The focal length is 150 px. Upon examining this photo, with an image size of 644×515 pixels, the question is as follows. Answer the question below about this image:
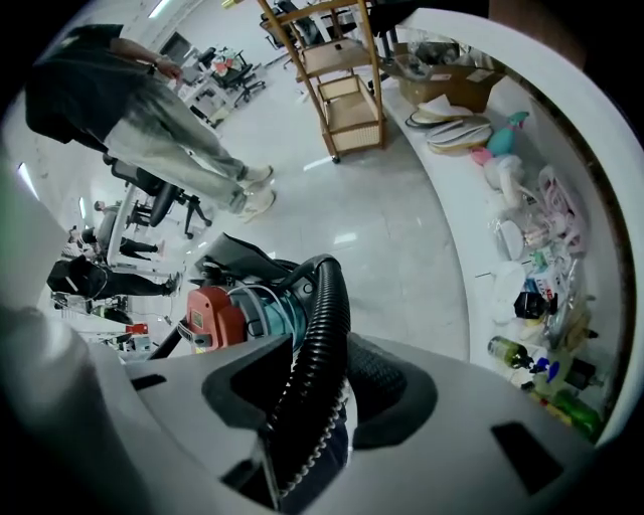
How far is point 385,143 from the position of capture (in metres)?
0.631

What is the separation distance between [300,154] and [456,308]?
1136mm

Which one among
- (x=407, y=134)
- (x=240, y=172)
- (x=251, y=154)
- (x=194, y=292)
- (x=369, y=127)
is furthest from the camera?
(x=251, y=154)

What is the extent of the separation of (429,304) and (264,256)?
0.601m

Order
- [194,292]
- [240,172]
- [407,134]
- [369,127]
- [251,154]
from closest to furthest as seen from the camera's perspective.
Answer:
[194,292] → [407,134] → [369,127] → [240,172] → [251,154]

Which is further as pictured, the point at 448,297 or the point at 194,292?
the point at 448,297

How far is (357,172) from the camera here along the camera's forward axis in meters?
0.672

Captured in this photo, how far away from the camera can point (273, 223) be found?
2.718 feet

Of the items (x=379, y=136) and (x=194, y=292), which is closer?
(x=194, y=292)

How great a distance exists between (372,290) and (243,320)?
0.461 m

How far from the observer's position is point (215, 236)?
106.2 cm

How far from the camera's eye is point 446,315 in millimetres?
447

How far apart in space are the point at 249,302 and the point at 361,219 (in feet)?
1.750

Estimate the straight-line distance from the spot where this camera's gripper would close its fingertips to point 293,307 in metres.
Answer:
0.446

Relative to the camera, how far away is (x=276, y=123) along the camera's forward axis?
41.34 inches

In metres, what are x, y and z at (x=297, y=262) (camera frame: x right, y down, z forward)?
(-0.111, -0.002, 0.724)

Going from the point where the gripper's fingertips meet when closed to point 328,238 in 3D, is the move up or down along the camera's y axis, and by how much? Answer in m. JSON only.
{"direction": "up", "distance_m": 0.160}

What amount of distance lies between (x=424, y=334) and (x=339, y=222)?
1.877 feet

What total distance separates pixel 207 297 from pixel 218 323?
6.7 cm

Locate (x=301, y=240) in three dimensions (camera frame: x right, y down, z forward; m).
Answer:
(-0.094, -0.106, 0.736)

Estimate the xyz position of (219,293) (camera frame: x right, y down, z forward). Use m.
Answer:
(-0.254, 0.078, 0.340)

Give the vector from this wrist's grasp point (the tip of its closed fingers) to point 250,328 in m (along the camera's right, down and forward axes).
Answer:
(-0.166, 0.109, 0.232)

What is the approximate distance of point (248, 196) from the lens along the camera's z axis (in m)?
0.819

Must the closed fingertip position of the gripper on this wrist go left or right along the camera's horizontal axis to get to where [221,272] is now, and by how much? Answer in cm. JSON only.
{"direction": "left", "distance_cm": 30.3}

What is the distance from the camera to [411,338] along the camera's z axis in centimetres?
48.5

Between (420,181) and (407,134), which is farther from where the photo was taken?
(420,181)

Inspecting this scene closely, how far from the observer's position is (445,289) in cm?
46.4
